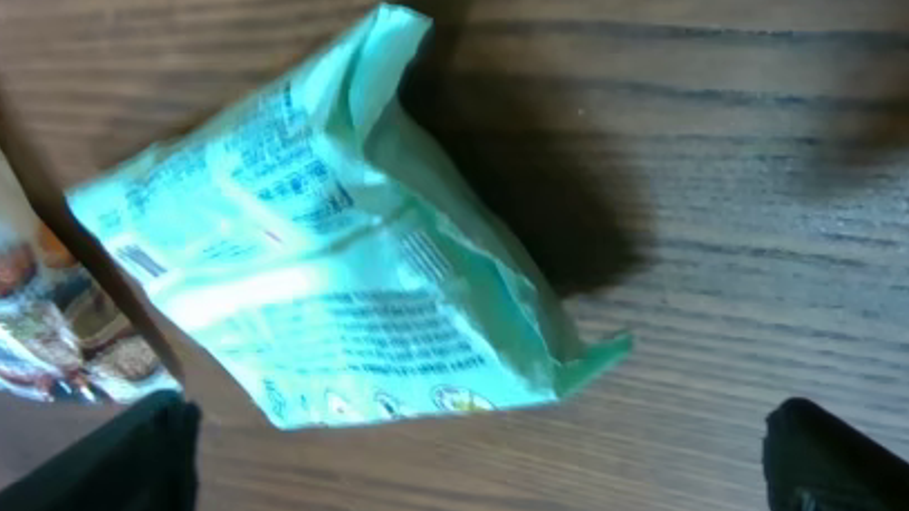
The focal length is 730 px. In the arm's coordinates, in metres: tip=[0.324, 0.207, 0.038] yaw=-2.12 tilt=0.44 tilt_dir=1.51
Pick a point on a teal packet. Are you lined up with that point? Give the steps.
Teal packet: pixel (307, 237)
Going straight down, the gripper lands at: (599, 224)
Error right in the picture: about -0.045 m
Error up in the picture: about 0.001 m
Picture right, in the arm's axes = (cos(yaw), sin(yaw)) = (cos(-2.12), sin(-2.12)) = (-0.522, -0.853)
Picture up, in the arm's axes = (-sin(yaw), cos(yaw)) = (0.853, -0.522)
Move = error right * picture right + error up * picture up = -0.045 * (-0.522, -0.853) + 0.001 * (0.853, -0.522) = (0.024, 0.038) m
Target = tip + move = (0.324, 0.207) + (0.024, 0.038) = (0.348, 0.245) m
Distance to move = sqrt(0.024^2 + 0.038^2) = 0.045 m
Lined up (within 0.02 m)? 0.045 >= 0.02, so no
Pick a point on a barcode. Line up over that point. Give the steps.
Barcode: pixel (146, 266)
Going straight down, the gripper lands at: (599, 224)
Error right in the picture: about -0.093 m
Error up in the picture: about -0.025 m
Picture right, in the arm's axes = (cos(yaw), sin(yaw)) = (cos(-2.12), sin(-2.12)) = (-0.522, -0.853)
Picture up, in the arm's axes = (-sin(yaw), cos(yaw)) = (0.853, -0.522)
Move = error right * picture right + error up * picture up = -0.093 * (-0.522, -0.853) + (-0.025) * (0.853, -0.522) = (0.027, 0.092) m
Target = tip + move = (0.324, 0.207) + (0.027, 0.092) = (0.351, 0.299) m
Distance to move = sqrt(0.027^2 + 0.092^2) = 0.096 m
Lined up to begin with (within 0.02 m)? 0.096 >= 0.02, so no
